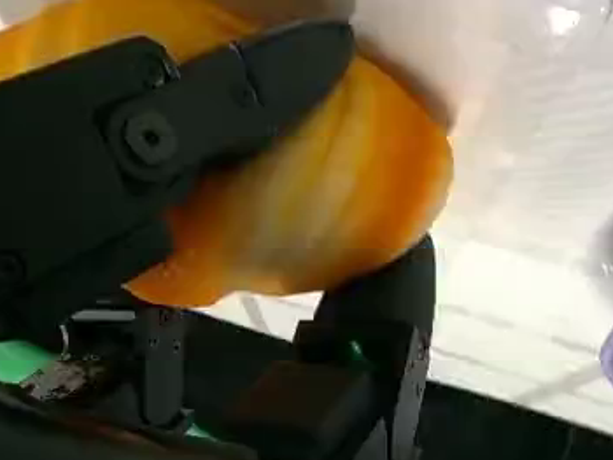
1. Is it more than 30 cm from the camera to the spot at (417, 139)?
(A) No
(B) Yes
(A)
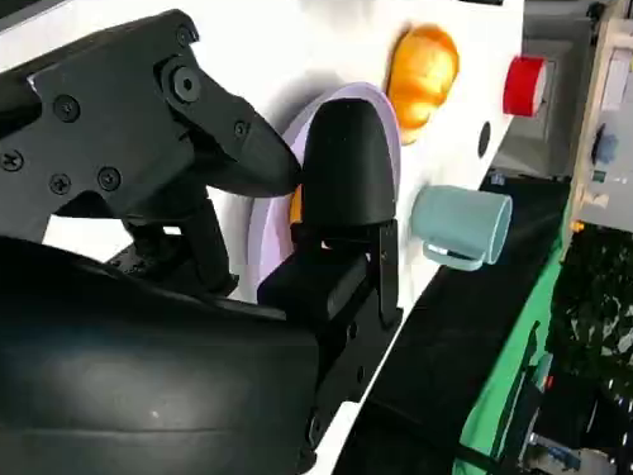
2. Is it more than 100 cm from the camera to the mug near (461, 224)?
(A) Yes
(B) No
(B)
